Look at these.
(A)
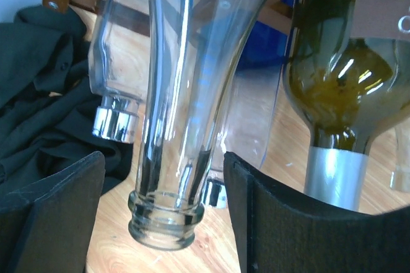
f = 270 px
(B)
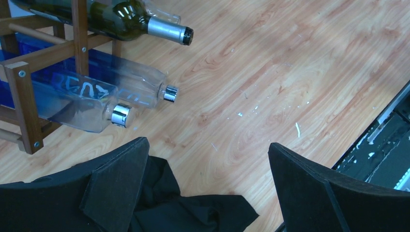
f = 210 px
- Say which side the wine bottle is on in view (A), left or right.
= right
